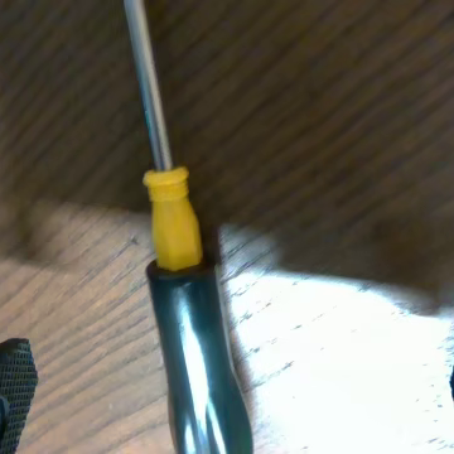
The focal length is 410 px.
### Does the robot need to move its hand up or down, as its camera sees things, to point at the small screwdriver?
down

